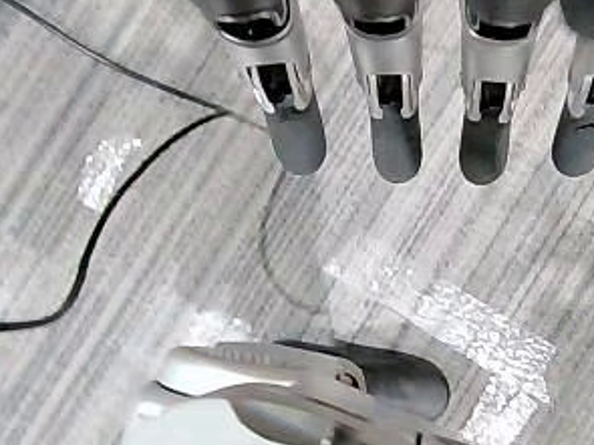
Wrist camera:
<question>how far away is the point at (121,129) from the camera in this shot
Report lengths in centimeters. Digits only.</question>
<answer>63.5</answer>
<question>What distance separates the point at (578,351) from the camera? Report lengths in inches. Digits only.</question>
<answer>22.4</answer>
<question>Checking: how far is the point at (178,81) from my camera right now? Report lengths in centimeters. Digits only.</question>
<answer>63.1</answer>
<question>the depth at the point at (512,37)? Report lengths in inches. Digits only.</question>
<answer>5.4</answer>
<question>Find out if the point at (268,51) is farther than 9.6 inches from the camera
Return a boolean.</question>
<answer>false</answer>
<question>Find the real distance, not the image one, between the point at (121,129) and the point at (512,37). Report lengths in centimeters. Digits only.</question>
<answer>54.1</answer>
